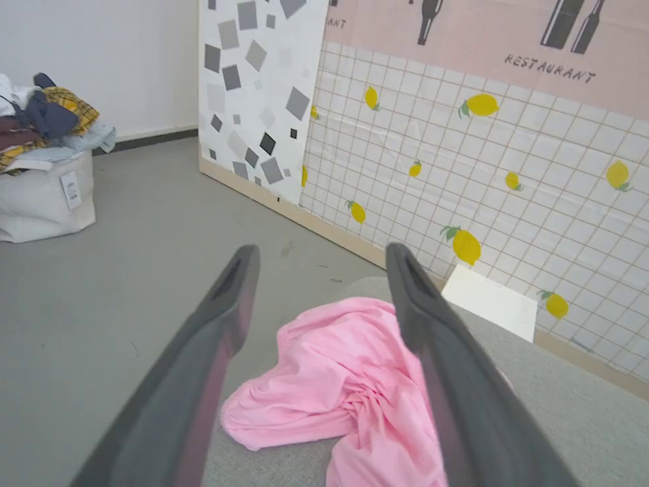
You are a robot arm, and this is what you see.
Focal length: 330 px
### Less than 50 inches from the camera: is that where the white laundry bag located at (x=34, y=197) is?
Yep.

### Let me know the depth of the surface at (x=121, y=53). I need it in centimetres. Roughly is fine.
134

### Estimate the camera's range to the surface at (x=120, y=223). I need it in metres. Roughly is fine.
1.10

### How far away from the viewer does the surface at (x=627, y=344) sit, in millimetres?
807

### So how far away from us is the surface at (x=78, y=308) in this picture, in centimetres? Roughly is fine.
79

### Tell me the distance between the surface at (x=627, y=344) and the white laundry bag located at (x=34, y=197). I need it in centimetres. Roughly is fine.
160

